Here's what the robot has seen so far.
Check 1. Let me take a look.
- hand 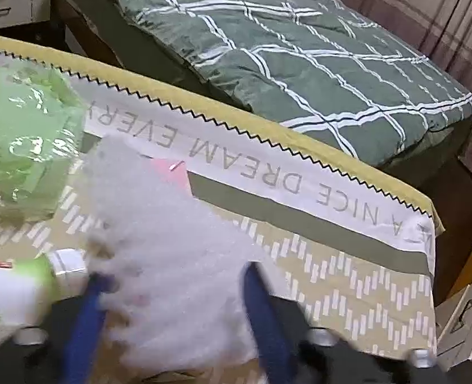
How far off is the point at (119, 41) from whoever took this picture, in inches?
41.2 inches
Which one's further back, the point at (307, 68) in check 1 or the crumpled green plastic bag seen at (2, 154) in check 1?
the point at (307, 68) in check 1
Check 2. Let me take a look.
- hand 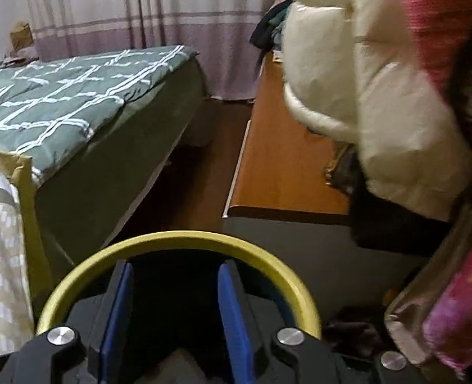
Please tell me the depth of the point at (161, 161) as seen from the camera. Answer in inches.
59.1 inches
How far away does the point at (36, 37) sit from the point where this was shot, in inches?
110.6 inches
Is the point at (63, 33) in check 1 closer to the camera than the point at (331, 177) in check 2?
nope
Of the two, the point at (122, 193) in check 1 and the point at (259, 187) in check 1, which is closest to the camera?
the point at (122, 193) in check 1
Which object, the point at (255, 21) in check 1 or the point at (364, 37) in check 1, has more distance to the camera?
the point at (364, 37) in check 1
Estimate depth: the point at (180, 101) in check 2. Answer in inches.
69.1 inches
